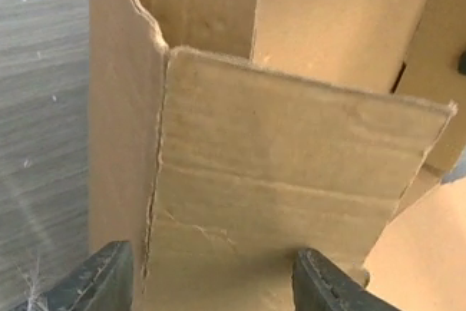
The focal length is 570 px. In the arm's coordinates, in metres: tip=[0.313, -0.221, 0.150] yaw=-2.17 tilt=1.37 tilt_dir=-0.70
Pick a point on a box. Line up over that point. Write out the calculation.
Box: at (280, 159)
Spot straight below the gripper: (207, 251)
Gap right in the picture: about 0.000 m
Gap up in the picture: about 0.011 m
Picture right, in the arm's axes = (cos(yaw), sin(yaw)) = (cos(-2.17), sin(-2.17)) = (-0.564, -0.826)
Picture up, in the arm's axes = (-sin(yaw), cos(yaw)) = (0.826, -0.564)
Move = gap right * picture right + gap up * picture up = 0.000 * (-0.564, -0.826) + 0.011 * (0.826, -0.564) = (0.009, -0.006) m
Target = tip + move = (0.313, -0.221) + (0.009, -0.006) = (0.322, -0.227) m
Length of the move = sqrt(0.009^2 + (-0.006)^2) = 0.011 m
Already lined up (within 0.02 m)? 0.011 < 0.02, so yes
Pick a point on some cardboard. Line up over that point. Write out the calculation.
Cardboard: at (459, 262)
Spot straight below the gripper: (207, 251)
Gap right in the picture: about 0.254 m
Gap up in the picture: about 0.074 m
Picture right, in the arm's axes = (cos(yaw), sin(yaw)) = (cos(-2.17), sin(-2.17)) = (-0.564, -0.826)
Picture up, in the arm's axes = (-sin(yaw), cos(yaw)) = (0.826, -0.564)
Move = gap right * picture right + gap up * picture up = 0.254 * (-0.564, -0.826) + 0.074 * (0.826, -0.564) = (-0.082, -0.252) m
Target = tip + move = (0.313, -0.221) + (-0.082, -0.252) = (0.231, -0.473) m
Length of the move = sqrt((-0.082)^2 + (-0.252)^2) = 0.265 m
Already lined up (within 0.02 m)? 0.265 >= 0.02, so no
